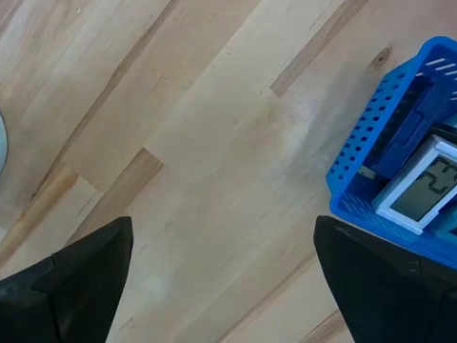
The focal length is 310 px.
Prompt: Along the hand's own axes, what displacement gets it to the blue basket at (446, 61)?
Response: Right by 13.4 cm, up by 5.7 cm, forward by 9.3 cm.

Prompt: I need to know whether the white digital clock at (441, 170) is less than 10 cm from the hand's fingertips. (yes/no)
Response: No.

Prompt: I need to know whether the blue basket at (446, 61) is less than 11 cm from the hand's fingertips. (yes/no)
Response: No.

